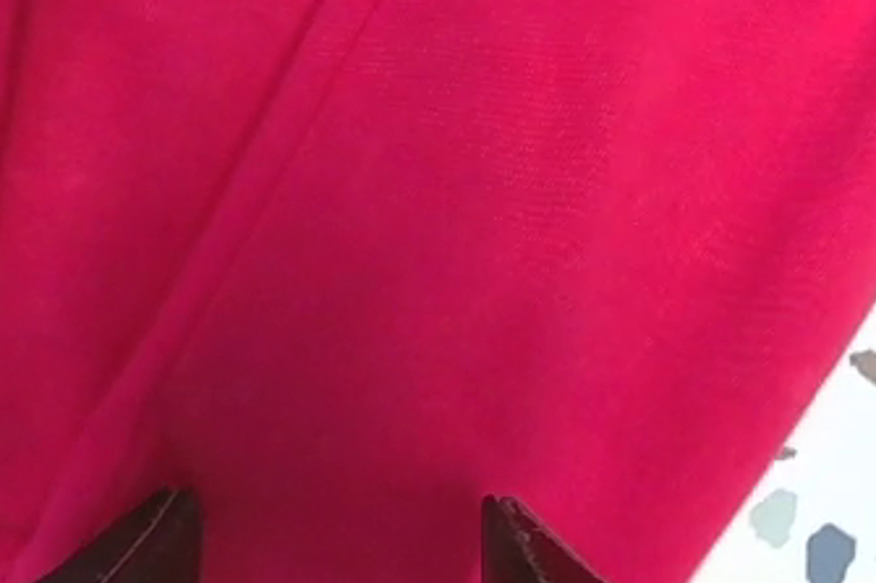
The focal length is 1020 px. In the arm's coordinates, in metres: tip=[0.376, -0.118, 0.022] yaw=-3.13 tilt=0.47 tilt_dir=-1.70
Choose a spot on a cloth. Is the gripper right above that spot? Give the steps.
Cloth: pixel (351, 124)
Where the gripper would land: (335, 480)
Error right in the image ≈ 0.003 m
Error up in the image ≈ 0.053 m
Image right, in the arm's axes = (cos(yaw), sin(yaw)) = (cos(-3.13), sin(-3.13)) = (-1.000, -0.012)
Image up, in the arm's axes = (-sin(yaw), cos(yaw)) = (0.012, -1.000)
Move = error right × image right + error up × image up = 0.003 × (-1.000, -0.012) + 0.053 × (0.012, -1.000) = (-0.002, -0.053) m
Target = tip + move = (0.376, -0.118) + (-0.002, -0.053) = (0.374, -0.171) m
Distance to move = √((-0.002)² + (-0.053)²) = 0.053 m
Lined up (within 0.02 m)? 0.053 ≥ 0.02, so no
